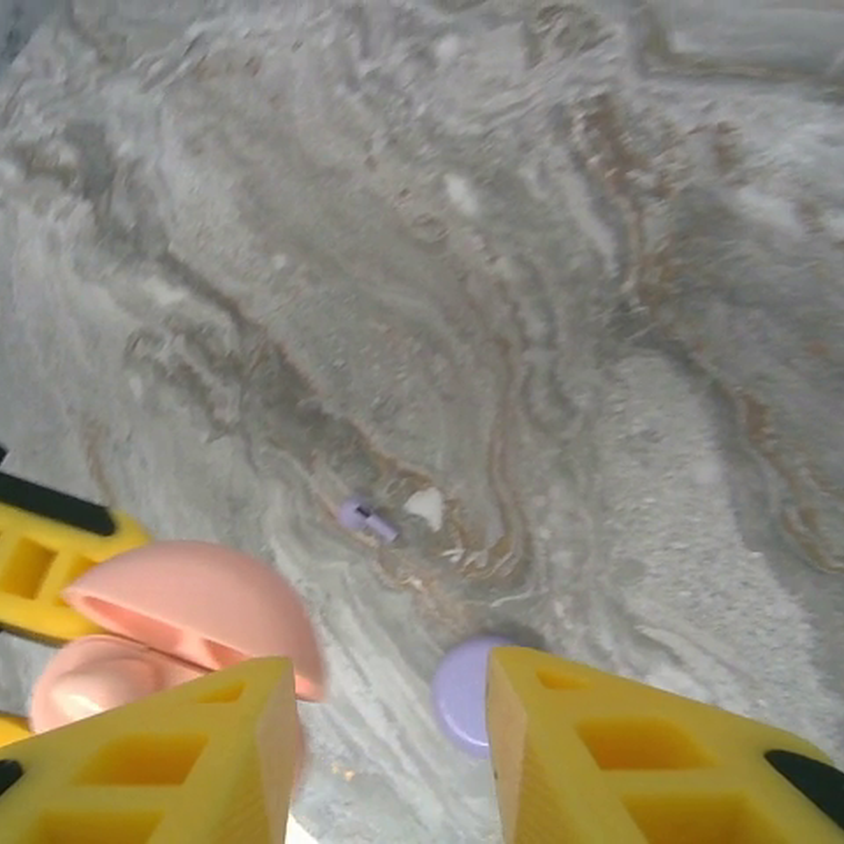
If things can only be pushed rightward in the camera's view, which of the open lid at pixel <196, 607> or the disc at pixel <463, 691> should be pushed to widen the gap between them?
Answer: the disc
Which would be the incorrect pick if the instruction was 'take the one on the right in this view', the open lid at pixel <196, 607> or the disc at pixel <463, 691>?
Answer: the open lid
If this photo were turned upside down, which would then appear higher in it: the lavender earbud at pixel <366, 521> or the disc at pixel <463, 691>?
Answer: the disc
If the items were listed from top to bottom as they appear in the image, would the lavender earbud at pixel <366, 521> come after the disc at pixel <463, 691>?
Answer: no
